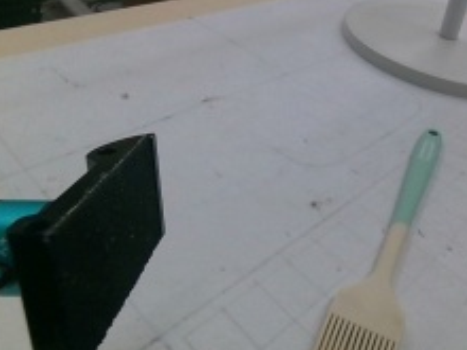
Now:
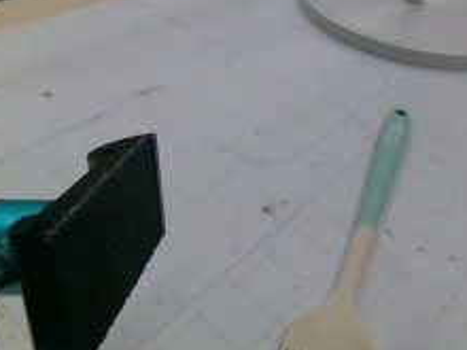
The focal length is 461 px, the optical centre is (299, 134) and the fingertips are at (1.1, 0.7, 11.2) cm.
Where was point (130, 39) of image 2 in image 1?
[193, 55]
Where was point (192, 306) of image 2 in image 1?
[251, 275]
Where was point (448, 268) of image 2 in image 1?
out of view
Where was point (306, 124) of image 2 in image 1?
[348, 136]
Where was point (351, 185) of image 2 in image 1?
[388, 190]
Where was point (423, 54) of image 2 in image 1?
[455, 84]
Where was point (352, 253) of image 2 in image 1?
[388, 244]
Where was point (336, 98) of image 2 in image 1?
[375, 117]
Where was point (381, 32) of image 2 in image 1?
[417, 63]
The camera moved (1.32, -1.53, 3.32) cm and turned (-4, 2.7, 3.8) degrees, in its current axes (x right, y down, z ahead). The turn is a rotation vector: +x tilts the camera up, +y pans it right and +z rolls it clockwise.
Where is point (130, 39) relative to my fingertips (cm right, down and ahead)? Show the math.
Same point in image 1: (193, 55)
Lens distortion: small
Without the rotation = (193, 55) rotated by (4, -2.7, -3.8) degrees = (162, 28)
Shift in x = 162 − 130 = 32 px
Pixels from centre = 162 − 299 = -137 px
Depth = (focal length × move right − pixels from centre × move ahead) / shift = (461 × 1.32 − (-137) × 3.32) / 32 = (608.52 − (-454.84)) / 32 = 1063.36 / 32 = 33.2 cm
Right of the camera = (x − centre x) × depth / focal length = (130 − 299) × 33.2 / 461 = -12.2 cm
Down from the camera = (y − centre y) × depth / focal length = (39 − 134) × 33.2 / 461 = -6.8 cm
From the fingertips = (right, down, depth) − fingertips = (-12.2, -6.8, 33.2) − (1.1, 0.7, 11.2) = (-13.3, -7.5, 22.0) cm
Between the fingers? no
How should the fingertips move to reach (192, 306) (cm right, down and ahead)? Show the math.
Same point in image 1: (251, 275)
Lens distortion: small
Without the rotation = (251, 275) rotated by (4, -2.7, -3.8) degrees = (238, 245)
Shift in y = 245 − 306 = -61 px
Pixels from centre = 245 − 134 = 111 px
Depth = (focal length × move down − pixels from centre × move ahead) / shift = (461 × (-1.53) − 111 × 3.32) / (-61) = (-705.33 − 368.52) / (-61) = -1073.85 / (-61) = 17.6 cm
Right of the camera = (x − centre x) × depth / focal length = (192 − 299) × 17.6 / 461 = -4.1 cm
Down from the camera = (y − centre y) × depth / focal length = (306 − 134) × 17.6 / 461 = 6.6 cm
From the fingertips = (right, down, depth) − fingertips = (-4.1, 6.6, 17.6) − (1.1, 0.7, 11.2) = (-5.2, 5.9, 6.4) cm
Between the fingers? no
